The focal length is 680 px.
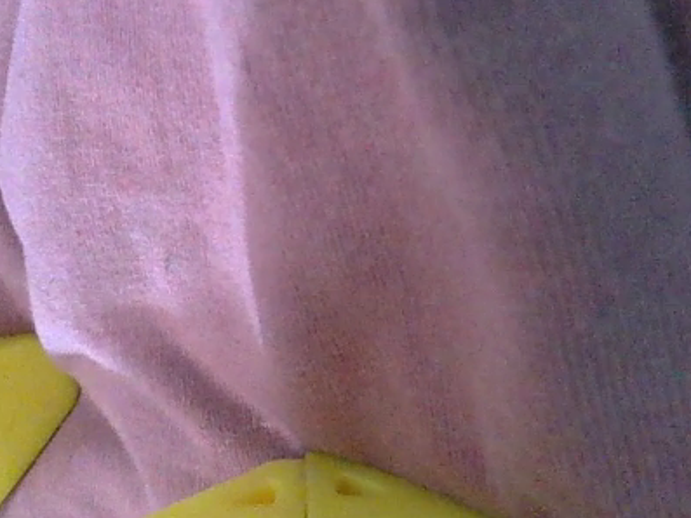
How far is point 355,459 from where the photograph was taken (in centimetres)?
8.4

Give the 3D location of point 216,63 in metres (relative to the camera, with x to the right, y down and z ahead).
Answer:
(-0.015, -0.023, 0.077)

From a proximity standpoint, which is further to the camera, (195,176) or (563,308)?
(195,176)

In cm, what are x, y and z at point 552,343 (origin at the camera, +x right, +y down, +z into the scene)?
(1.9, 0.8, 6.4)

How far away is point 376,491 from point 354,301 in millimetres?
23

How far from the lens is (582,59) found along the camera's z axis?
0.211ft

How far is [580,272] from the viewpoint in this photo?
0.06 m

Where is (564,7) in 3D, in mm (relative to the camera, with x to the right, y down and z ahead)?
(20, -24, 64)

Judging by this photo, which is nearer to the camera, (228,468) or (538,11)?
(538,11)

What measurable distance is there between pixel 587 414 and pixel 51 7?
0.271 feet

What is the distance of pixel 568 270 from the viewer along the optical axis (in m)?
0.06

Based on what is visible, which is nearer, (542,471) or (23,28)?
(542,471)

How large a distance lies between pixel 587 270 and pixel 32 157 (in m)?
0.07

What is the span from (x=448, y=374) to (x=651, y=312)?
0.068 feet

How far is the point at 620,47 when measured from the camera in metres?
0.07

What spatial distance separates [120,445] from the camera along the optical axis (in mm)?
109

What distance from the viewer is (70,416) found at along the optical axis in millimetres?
129

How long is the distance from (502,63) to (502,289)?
21 mm

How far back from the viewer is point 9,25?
0.339 ft

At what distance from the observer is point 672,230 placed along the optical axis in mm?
64
